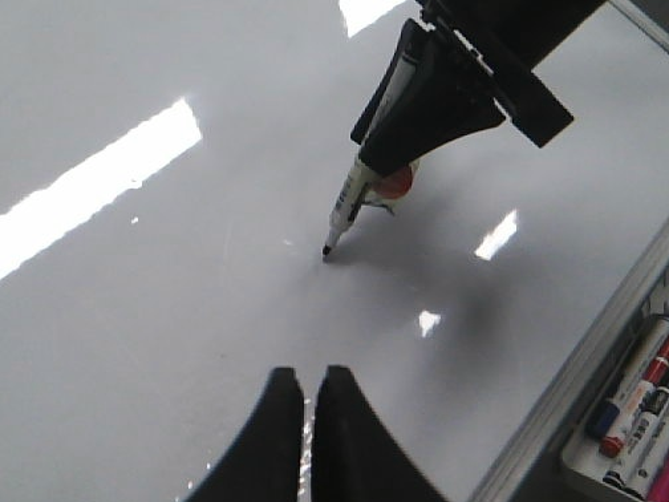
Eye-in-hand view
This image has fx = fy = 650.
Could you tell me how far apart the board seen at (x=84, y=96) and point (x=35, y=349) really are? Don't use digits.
one hundred sixty-one millimetres
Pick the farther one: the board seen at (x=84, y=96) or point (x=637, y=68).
point (x=637, y=68)
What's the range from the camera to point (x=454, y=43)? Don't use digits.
two hundred ninety-eight millimetres
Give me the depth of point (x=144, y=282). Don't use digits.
three hundred sixty millimetres
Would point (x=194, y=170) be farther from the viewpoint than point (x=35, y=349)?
yes
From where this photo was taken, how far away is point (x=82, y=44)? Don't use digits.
four hundred thirteen millimetres
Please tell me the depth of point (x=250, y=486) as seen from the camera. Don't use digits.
seventy-six millimetres
